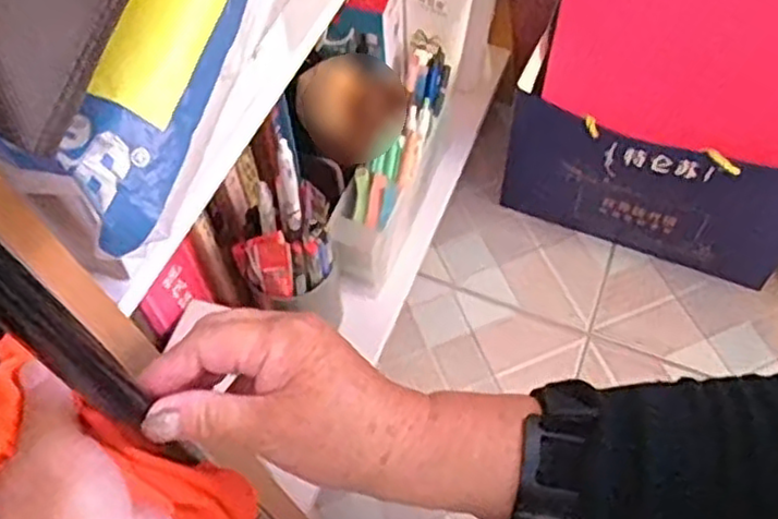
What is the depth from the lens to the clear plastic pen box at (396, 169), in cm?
72.8
